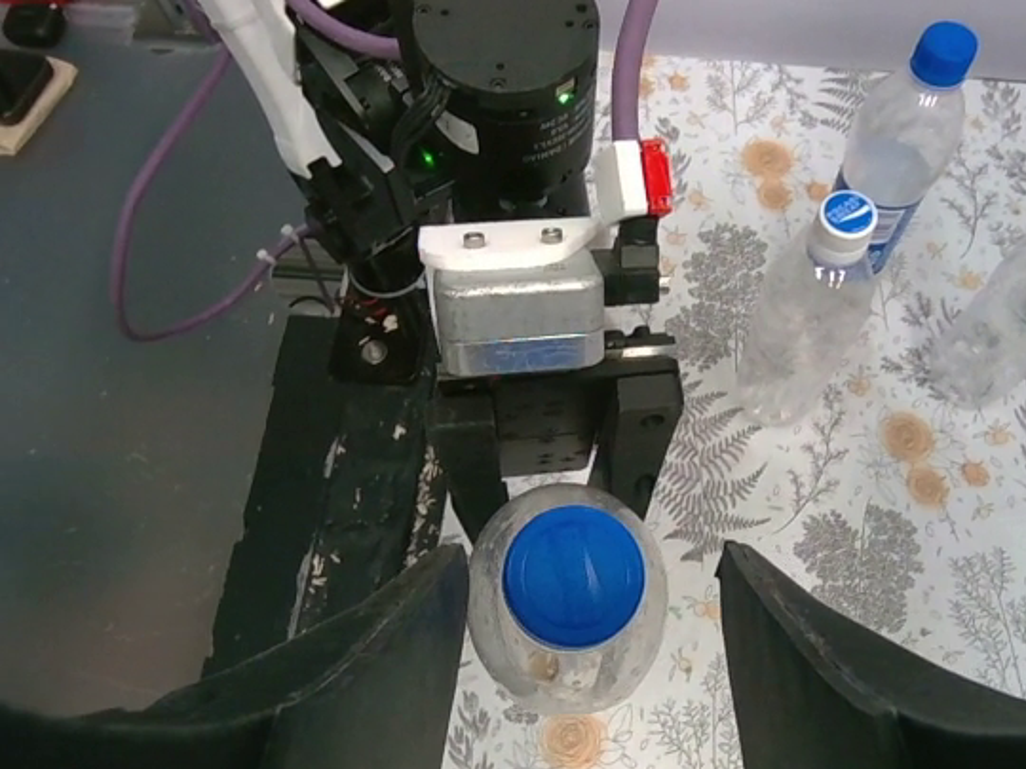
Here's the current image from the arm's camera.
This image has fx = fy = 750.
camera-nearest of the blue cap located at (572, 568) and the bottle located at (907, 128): blue cap
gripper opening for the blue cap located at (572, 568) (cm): 2.9
